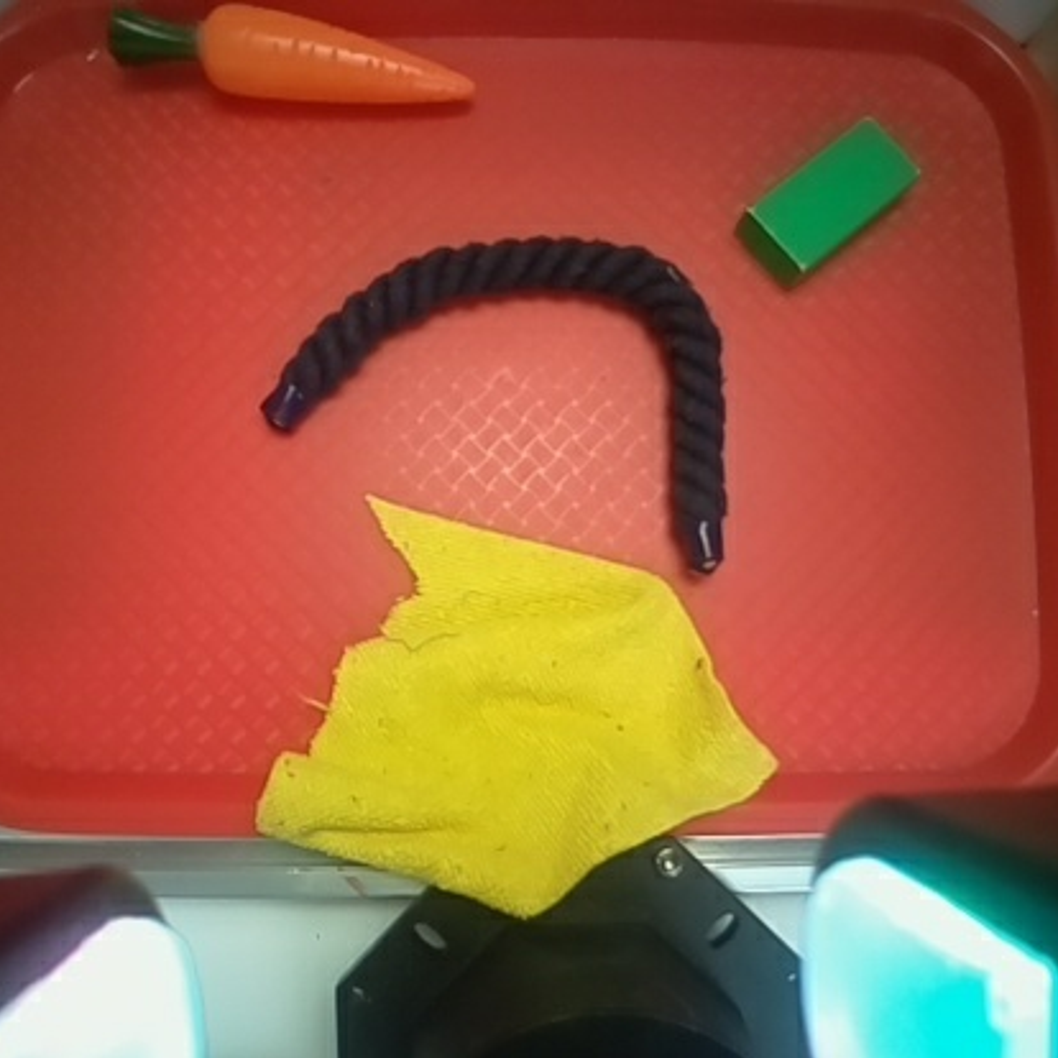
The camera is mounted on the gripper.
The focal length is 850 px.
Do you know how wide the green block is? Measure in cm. 2.9cm
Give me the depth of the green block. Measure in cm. 27.4cm
